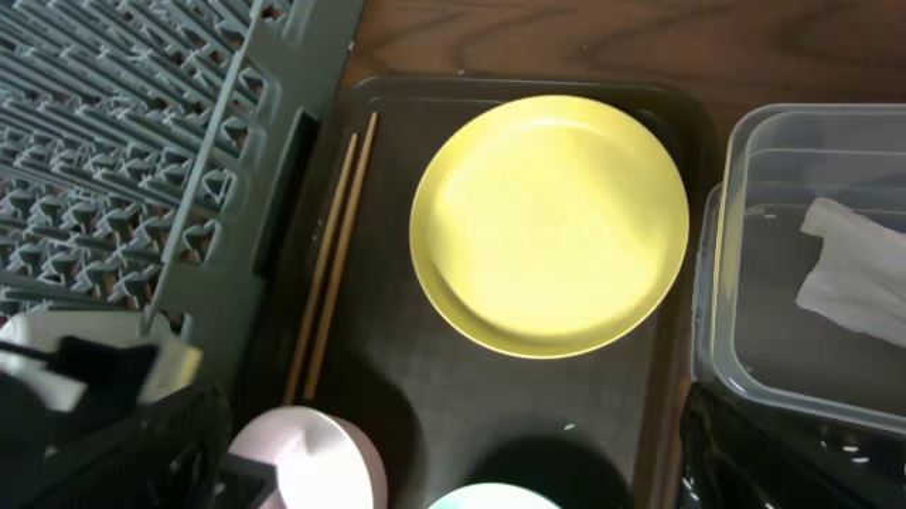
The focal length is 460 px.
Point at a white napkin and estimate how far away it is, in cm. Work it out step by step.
Pixel: (854, 287)
Edges: (850, 329), (858, 214)
Size in the image = √((858 − 850)² + (329 − 214)²) = 115 px
True size ≈ 6.3 cm
Distance = focal length × true size ÷ size in the image = 460 × 6.3 ÷ 115 = 25.2 cm
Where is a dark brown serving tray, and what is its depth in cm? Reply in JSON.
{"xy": [473, 416], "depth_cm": 31.1}
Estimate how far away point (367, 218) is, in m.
0.373
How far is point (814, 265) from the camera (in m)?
0.267
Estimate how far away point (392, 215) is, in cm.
36.7
